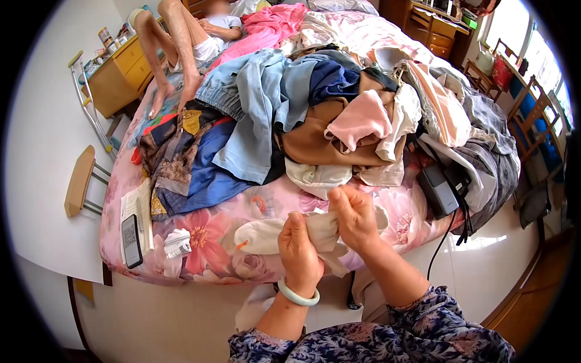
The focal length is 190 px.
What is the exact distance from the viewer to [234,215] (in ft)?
1.349

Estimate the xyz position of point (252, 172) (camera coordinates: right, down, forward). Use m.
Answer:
(-0.093, -0.021, 0.449)

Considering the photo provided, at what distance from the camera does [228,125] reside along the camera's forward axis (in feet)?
1.562

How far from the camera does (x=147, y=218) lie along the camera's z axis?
0.414m

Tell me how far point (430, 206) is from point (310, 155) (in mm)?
322

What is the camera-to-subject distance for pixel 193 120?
458mm

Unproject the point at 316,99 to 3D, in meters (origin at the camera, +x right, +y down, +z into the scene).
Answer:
(0.060, -0.191, 0.405)

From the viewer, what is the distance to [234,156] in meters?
0.428

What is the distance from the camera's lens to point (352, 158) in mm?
353

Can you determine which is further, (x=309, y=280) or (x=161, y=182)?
(x=161, y=182)

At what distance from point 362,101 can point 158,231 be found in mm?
593

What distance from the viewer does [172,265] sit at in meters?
0.368

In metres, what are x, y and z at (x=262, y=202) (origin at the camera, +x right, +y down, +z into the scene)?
(-0.062, 0.047, 0.419)

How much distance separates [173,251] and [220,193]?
188mm

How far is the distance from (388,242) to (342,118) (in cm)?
27.5

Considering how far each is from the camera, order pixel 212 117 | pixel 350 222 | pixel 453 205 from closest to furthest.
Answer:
pixel 350 222
pixel 453 205
pixel 212 117

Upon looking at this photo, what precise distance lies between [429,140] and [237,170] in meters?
0.480

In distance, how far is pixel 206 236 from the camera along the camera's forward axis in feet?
1.278

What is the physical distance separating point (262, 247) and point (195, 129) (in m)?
0.347

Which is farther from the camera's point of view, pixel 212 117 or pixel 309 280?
pixel 212 117

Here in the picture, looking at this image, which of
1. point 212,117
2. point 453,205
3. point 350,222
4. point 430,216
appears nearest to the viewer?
point 350,222

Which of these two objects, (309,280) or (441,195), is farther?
(441,195)

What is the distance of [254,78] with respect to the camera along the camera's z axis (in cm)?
37.9
